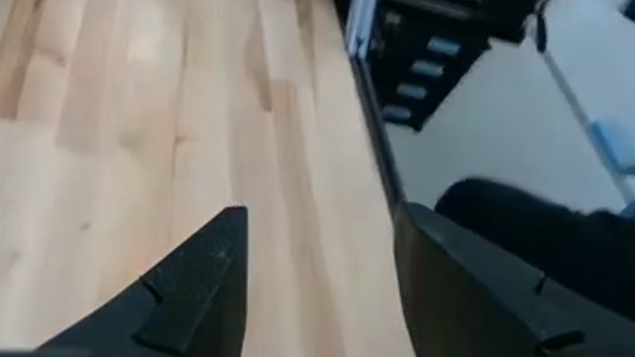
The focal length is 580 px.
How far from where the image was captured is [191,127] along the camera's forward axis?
468mm

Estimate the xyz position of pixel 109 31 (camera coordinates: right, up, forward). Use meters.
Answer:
(-0.187, 0.132, 0.497)

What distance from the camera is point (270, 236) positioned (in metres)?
0.435

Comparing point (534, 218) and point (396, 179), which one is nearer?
point (396, 179)

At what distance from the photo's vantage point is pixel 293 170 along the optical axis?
48.6 cm

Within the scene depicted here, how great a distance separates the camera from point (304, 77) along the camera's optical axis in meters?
0.567

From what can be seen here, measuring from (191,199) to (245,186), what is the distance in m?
0.047

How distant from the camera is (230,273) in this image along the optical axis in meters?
0.082

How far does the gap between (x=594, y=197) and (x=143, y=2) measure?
6.331 ft

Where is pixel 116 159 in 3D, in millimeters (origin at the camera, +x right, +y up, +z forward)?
(-149, 14, 419)

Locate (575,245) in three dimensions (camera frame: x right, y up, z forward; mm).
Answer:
(369, -94, 875)

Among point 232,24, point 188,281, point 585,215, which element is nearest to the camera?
point 188,281

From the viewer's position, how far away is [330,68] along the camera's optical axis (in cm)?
59.2

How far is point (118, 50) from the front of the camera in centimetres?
48.6

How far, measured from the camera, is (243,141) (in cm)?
48.1

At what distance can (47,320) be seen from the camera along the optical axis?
33.2 cm

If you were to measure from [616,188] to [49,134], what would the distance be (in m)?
2.184

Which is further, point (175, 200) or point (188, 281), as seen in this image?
point (175, 200)

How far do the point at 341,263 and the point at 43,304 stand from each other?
211mm

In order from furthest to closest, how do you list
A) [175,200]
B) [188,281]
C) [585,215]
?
[585,215], [175,200], [188,281]

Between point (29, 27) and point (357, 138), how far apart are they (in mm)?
305

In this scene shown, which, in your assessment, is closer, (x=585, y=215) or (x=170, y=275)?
(x=170, y=275)

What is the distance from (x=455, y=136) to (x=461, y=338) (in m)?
1.979
